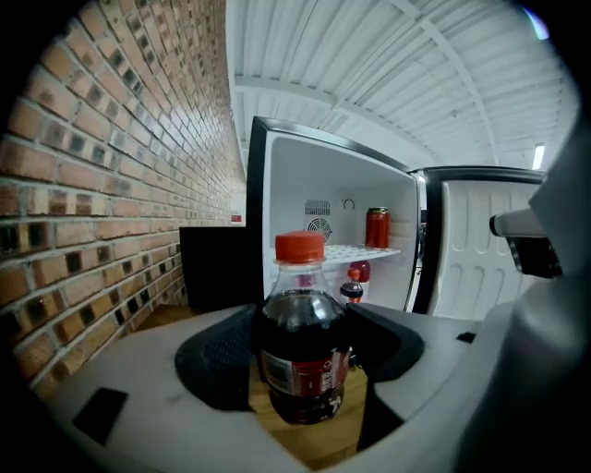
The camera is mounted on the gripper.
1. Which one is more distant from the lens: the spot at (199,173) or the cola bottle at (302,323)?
The spot at (199,173).
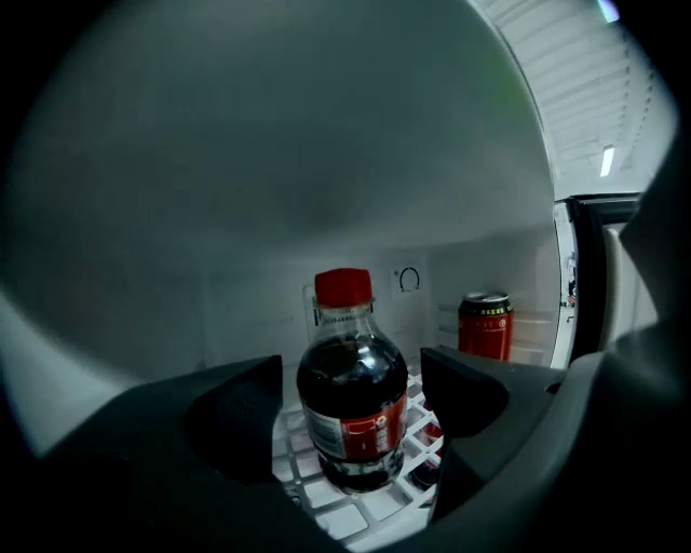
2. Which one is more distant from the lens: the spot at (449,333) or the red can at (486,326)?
The spot at (449,333).
